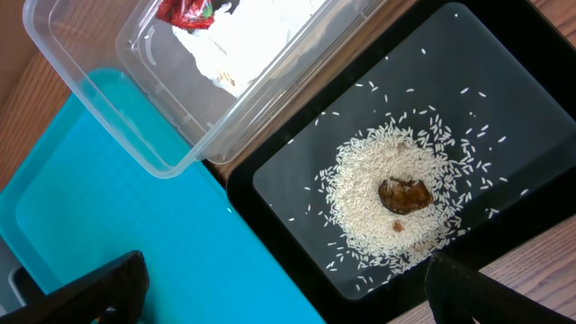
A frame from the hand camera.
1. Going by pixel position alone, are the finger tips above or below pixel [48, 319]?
Above.
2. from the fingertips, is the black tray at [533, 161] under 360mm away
Yes.
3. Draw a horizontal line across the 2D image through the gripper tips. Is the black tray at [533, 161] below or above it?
Above.
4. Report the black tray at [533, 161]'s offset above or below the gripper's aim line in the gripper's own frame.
Down by 28mm.
